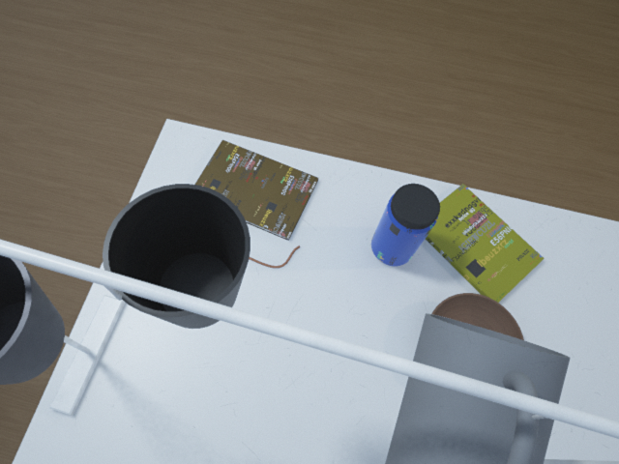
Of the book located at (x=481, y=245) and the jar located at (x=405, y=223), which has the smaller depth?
the jar
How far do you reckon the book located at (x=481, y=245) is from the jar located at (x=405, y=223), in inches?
8.1 inches
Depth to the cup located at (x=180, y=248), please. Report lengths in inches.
13.2 inches
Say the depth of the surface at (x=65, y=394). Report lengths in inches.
24.5 inches
